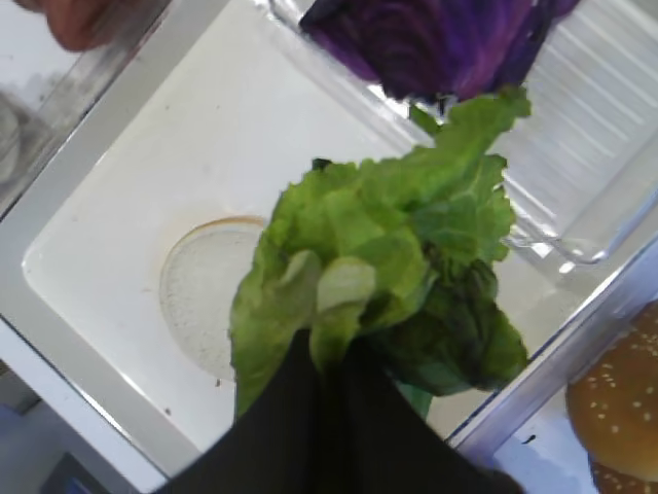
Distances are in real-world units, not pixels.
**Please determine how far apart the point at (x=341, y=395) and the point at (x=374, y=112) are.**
21 centimetres

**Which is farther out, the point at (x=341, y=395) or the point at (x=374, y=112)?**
the point at (x=374, y=112)

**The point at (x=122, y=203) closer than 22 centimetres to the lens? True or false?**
false

